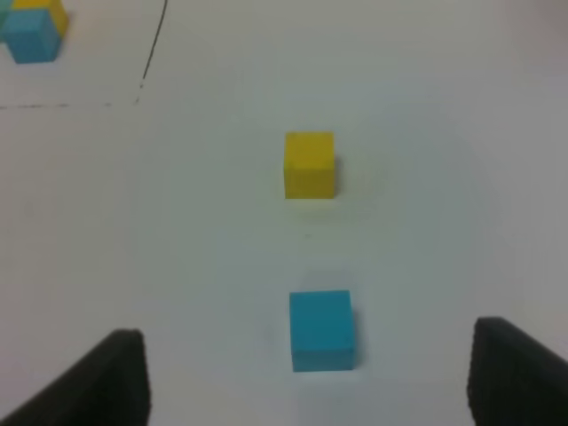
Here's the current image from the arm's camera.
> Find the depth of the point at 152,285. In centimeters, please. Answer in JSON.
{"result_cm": 40.9}
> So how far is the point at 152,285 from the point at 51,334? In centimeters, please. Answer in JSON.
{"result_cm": 7.5}
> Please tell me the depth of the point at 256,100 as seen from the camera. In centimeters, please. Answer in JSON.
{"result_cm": 53.6}
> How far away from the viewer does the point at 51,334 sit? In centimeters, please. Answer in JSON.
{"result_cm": 38.6}
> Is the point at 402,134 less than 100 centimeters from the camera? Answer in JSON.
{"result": true}
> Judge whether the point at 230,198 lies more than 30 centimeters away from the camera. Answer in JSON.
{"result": true}
